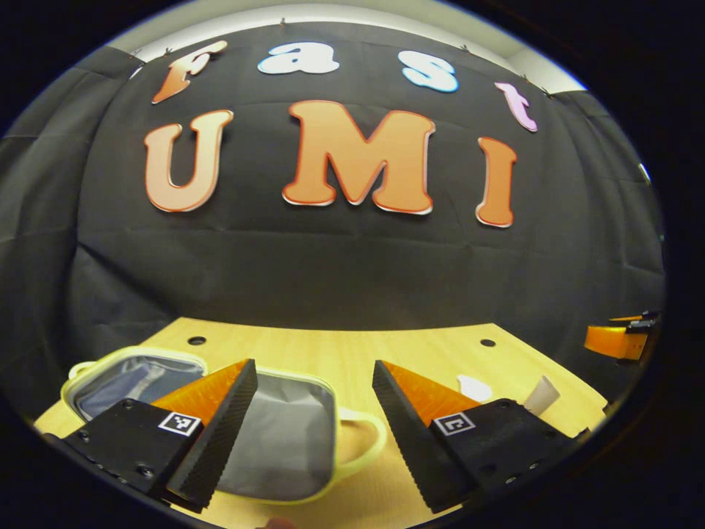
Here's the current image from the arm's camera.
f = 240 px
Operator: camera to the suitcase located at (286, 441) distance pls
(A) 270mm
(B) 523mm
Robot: A
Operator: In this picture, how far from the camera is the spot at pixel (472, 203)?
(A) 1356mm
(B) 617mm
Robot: B
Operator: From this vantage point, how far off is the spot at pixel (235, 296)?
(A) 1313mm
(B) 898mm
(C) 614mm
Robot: C
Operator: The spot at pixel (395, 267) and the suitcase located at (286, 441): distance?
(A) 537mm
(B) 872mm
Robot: A
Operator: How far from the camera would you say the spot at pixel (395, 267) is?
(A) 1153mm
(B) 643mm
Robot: B
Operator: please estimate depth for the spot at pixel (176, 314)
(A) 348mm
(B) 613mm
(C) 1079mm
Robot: B
